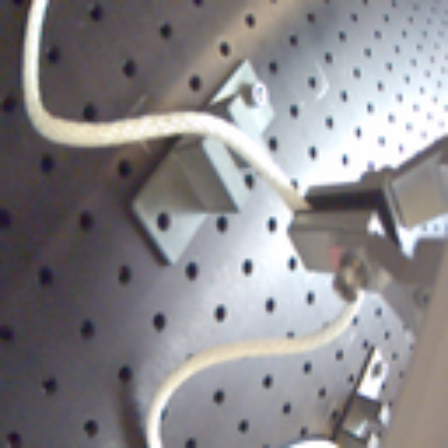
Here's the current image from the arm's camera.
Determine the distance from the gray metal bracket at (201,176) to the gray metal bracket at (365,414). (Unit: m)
around 0.201 m

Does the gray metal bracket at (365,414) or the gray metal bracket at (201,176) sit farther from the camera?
the gray metal bracket at (365,414)

